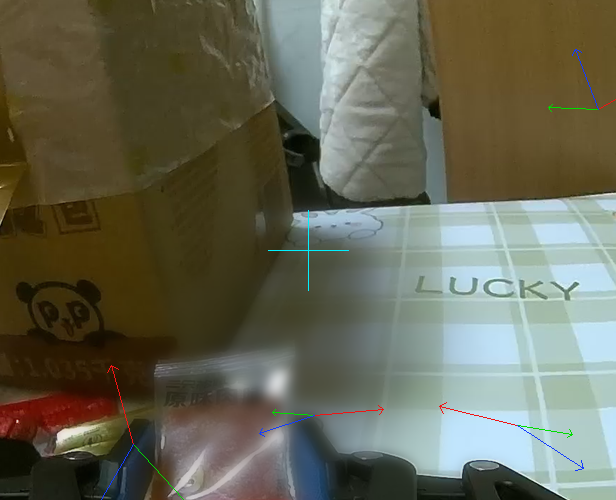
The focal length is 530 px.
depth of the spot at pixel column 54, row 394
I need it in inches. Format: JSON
{"result_in": 9.5}
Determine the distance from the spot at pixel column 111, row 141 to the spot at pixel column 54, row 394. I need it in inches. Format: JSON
{"result_in": 5.5}
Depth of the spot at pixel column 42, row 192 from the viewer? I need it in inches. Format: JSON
{"result_in": 7.7}
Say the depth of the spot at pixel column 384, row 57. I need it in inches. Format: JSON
{"result_in": 28.6}
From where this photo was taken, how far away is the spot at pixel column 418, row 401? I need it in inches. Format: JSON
{"result_in": 8.5}
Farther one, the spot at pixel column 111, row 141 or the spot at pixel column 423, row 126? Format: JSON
{"result": "spot at pixel column 423, row 126"}
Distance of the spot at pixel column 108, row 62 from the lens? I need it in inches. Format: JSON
{"result_in": 6.9}
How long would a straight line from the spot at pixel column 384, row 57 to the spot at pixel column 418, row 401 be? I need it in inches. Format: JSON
{"result_in": 24.3}
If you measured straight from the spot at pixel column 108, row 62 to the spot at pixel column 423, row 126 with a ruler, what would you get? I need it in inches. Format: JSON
{"result_in": 28.1}
